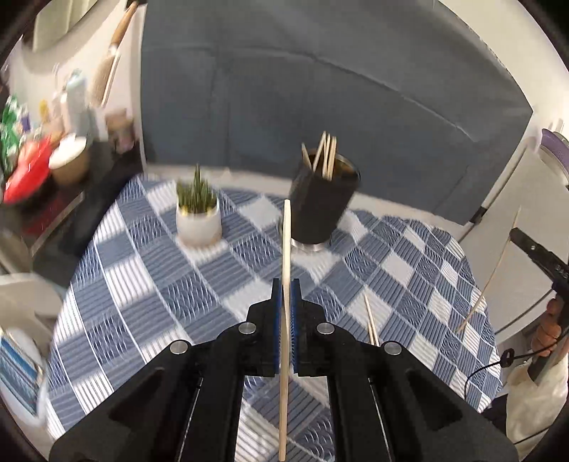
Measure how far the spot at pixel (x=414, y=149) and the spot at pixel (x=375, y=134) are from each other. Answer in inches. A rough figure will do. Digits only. 5
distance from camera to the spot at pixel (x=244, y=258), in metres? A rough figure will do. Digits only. 0.37
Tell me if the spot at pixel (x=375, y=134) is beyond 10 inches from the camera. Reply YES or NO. YES
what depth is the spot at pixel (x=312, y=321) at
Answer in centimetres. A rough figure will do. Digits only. 8
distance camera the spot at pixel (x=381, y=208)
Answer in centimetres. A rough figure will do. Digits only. 60
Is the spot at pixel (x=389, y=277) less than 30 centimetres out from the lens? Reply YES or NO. NO
